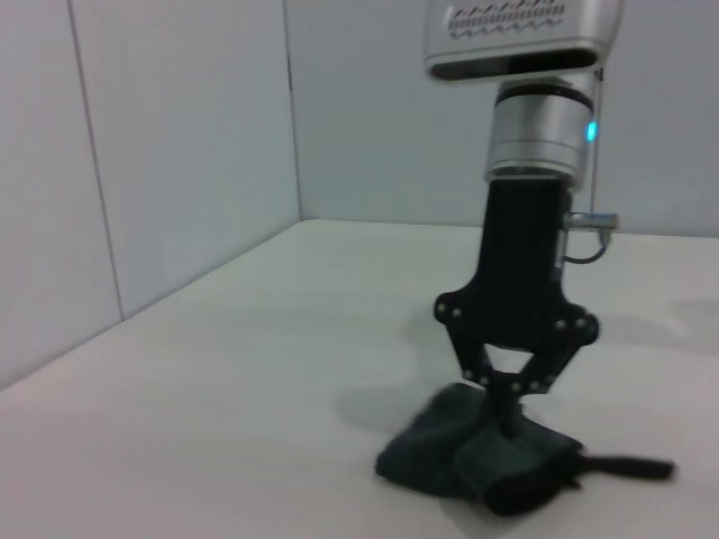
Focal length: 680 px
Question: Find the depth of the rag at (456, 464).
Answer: 15.2 in

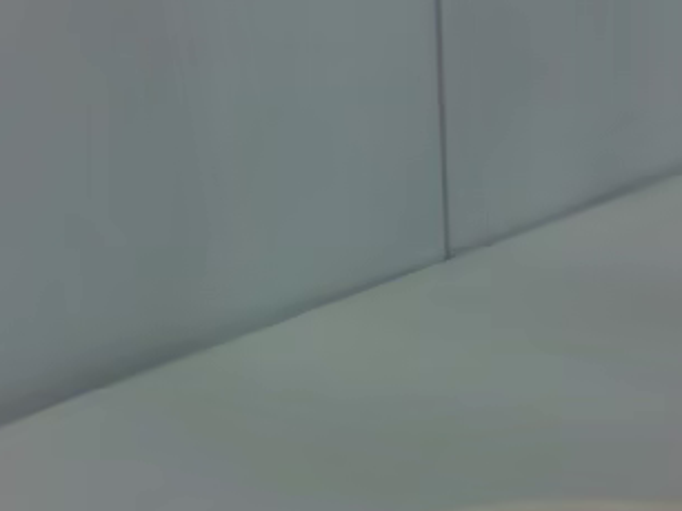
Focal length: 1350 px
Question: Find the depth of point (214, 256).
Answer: 21.4 in

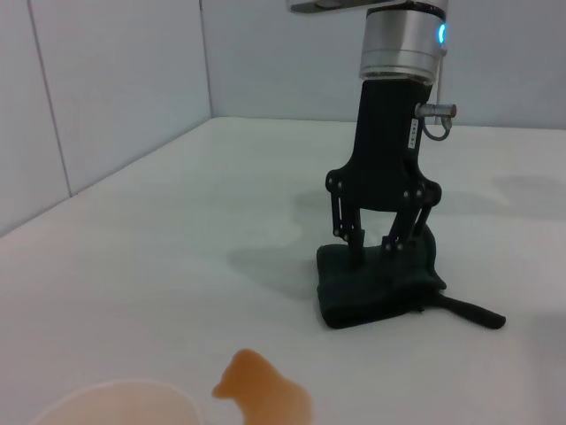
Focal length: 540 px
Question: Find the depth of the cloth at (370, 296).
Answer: 16.0 in

